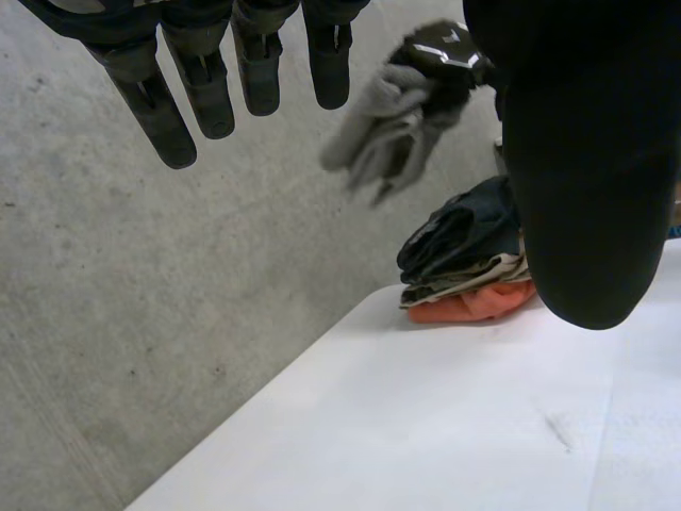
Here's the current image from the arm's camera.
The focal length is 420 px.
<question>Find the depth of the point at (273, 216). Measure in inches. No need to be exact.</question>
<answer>around 33 in</answer>
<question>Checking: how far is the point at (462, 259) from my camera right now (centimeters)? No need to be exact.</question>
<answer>around 59 cm</answer>
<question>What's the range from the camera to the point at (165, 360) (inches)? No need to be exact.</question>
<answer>around 25 in</answer>
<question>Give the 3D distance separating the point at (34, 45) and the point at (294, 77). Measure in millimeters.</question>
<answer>around 490 mm</answer>
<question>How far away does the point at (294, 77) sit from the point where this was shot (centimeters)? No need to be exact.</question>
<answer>around 93 cm</answer>
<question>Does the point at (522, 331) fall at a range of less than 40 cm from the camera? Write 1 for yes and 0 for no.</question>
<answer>0</answer>
